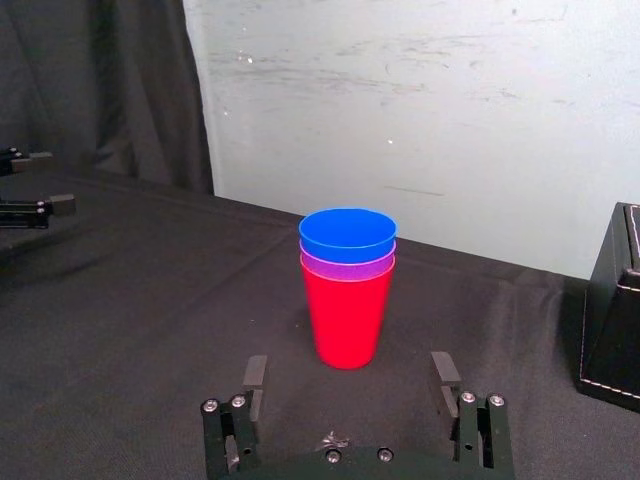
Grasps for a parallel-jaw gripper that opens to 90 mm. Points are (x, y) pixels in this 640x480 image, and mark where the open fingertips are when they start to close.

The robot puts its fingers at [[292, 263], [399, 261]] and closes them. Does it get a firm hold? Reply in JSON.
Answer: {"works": true}

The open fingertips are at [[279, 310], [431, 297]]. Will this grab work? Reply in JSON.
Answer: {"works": false, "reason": "slips"}

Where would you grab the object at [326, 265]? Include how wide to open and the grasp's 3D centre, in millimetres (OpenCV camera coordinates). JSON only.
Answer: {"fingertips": [[284, 264], [409, 267]], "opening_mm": 83, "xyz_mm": [15, 13, 265]}

